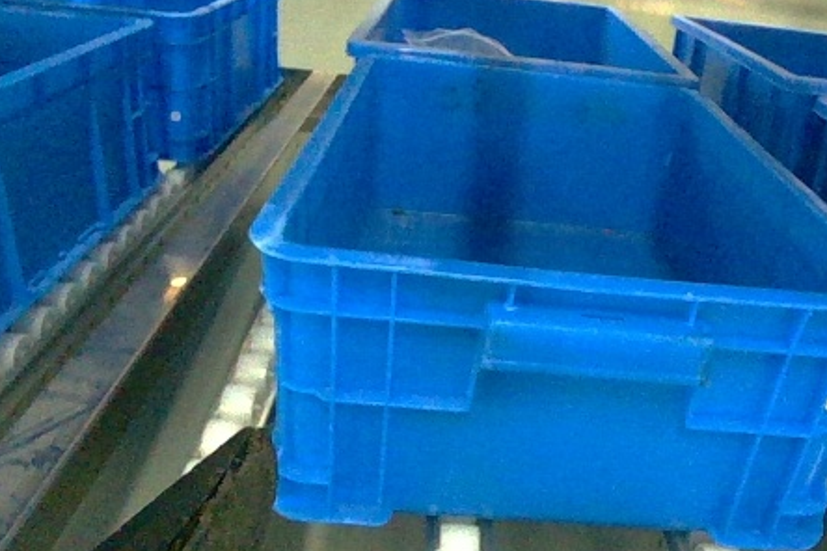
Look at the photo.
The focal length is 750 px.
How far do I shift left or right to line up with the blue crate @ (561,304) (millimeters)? My estimate is 19 mm to the right.
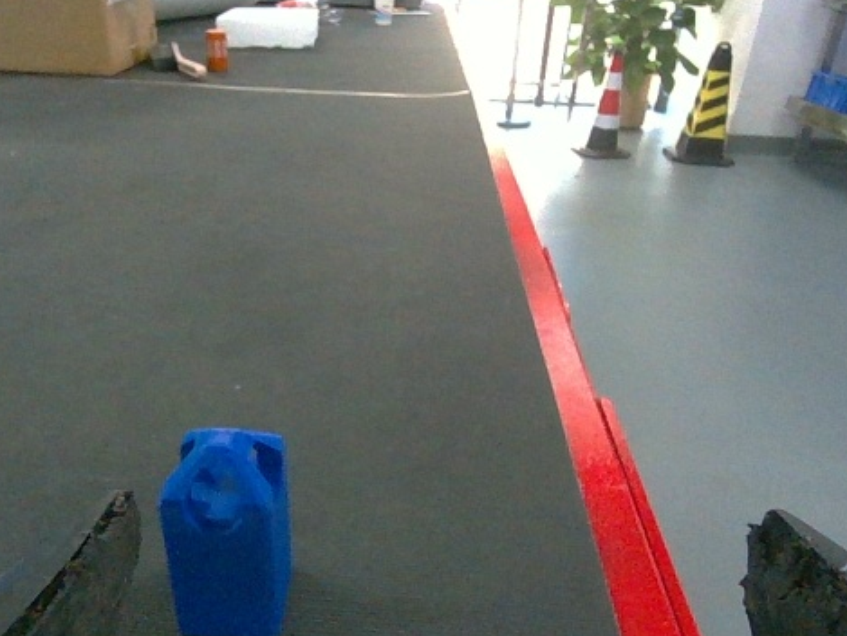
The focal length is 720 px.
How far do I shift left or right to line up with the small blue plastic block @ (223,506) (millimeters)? My estimate is 69 mm to the left.
